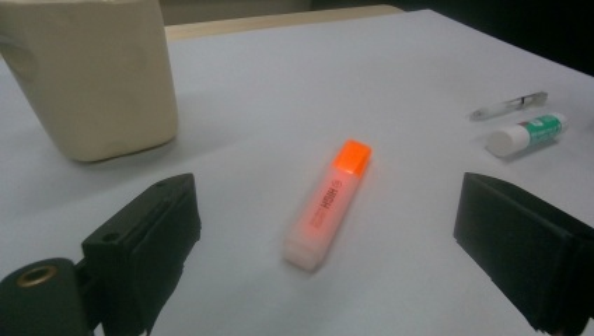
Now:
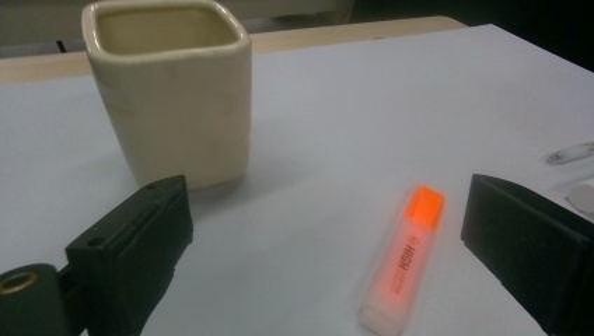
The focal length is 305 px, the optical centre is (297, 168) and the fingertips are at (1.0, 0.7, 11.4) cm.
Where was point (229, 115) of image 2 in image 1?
[143, 71]
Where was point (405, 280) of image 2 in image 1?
[326, 217]
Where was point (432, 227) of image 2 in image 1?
[356, 173]
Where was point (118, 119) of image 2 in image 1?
[22, 74]
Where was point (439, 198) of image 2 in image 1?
[365, 148]
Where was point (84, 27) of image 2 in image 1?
out of view
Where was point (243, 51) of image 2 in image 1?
[148, 1]
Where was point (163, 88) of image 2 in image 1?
[64, 37]
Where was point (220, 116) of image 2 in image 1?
[134, 72]
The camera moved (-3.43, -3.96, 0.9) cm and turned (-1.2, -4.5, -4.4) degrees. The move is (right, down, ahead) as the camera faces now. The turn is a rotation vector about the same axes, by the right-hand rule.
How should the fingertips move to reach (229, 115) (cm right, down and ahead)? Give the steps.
Match in image 1: (143, 71)
Lens distortion: small
With the camera's turn undone = (143, 71) rotated by (1.2, 4.5, 4.4) degrees = (179, 57)
Disparity in y = 57 - 115 = -58 px
Pixels from centre = 57 - 168 = -111 px
Depth = (focal length × move down - pixels from centre × move ahead) / disparity = (305 × (-3.96) - (-111) × 0.9) / (-58) = (-1207.8 - (-99.9)) / (-58) = -1107.9 / (-58) = 19.1 cm
Right of the camera = (x - centre x) × depth / focal length = (229 - 297) × 19.1 / 305 = -4.3 cm
Down from the camera = (y - centre y) × depth / focal length = (115 - 168) × 19.1 / 305 = -3.3 cm
From the fingertips = (right, down, depth) - fingertips = (-4.3, -3.3, 19.1) - (1.0, 0.7, 11.4) = (-5.3, -4.0, 7.7) cm
Between the fingers? no
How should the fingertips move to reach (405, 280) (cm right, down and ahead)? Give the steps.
Match in image 1: (326, 217)
Lens distortion: small
With the camera's turn undone = (326, 217) rotated by (1.2, 4.5, 4.4) degrees = (347, 214)
Disparity in y = 214 - 280 = -66 px
Pixels from centre = 214 - 168 = 46 px
Depth = (focal length × move down - pixels from centre × move ahead) / disparity = (305 × (-3.96) - 46 × 0.9) / (-66) = (-1207.8 - 41.4) / (-66) = -1249.2 / (-66) = 18.9 cm
Right of the camera = (x - centre x) × depth / focal length = (405 - 297) × 18.9 / 305 = 6.7 cm
Down from the camera = (y - centre y) × depth / focal length = (280 - 168) × 18.9 / 305 = 6.9 cm
From the fingertips = (right, down, depth) - fingertips = (6.7, 6.9, 18.9) - (1.0, 0.7, 11.4) = (5.7, 6.2, 7.5) cm
Between the fingers? no
